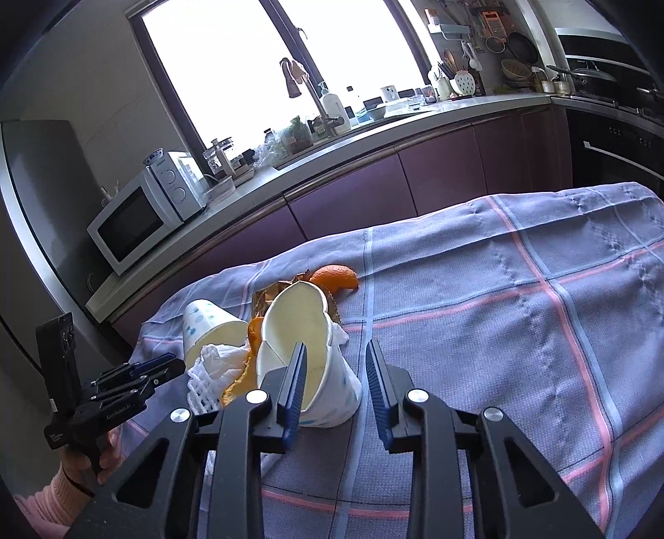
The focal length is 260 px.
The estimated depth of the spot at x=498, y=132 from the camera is 67.4 cm.
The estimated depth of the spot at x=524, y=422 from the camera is 10.2 cm.
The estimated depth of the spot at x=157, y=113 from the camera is 74.9 cm.
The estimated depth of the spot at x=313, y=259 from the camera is 32.3 cm.
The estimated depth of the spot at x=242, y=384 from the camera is 17.6 cm.
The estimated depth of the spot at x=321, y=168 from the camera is 59.9 cm.
